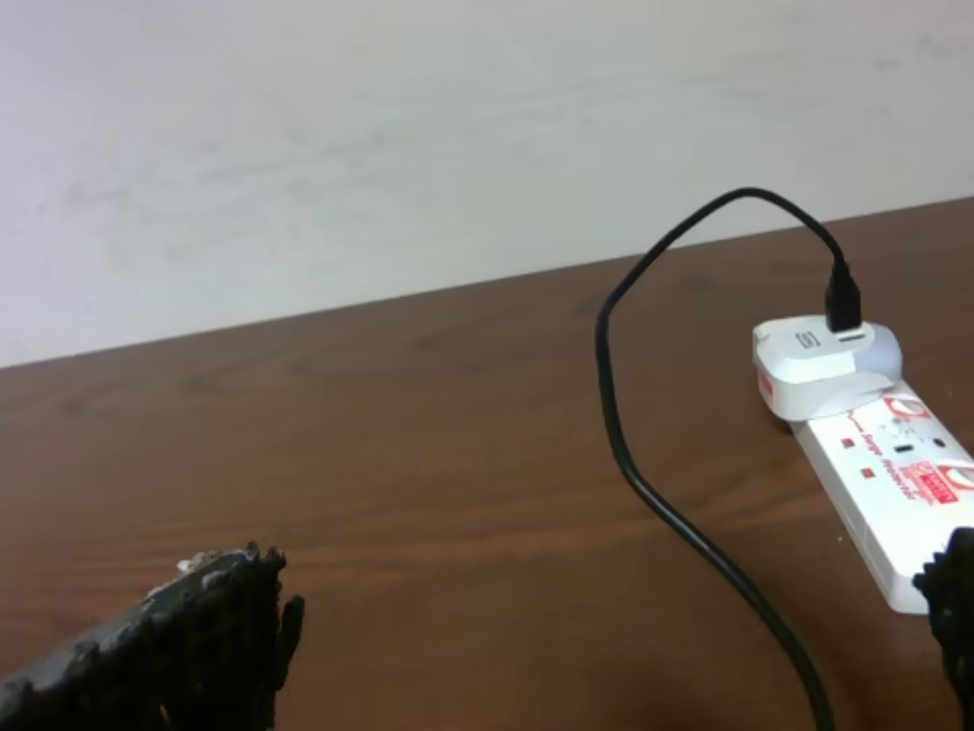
**How far to go forward till I'm level with the strip at (916, 474)?**
0.175 m

**What's the left-right separation from the fingertips to the strip at (916, 474)?**
right: 0.145 m

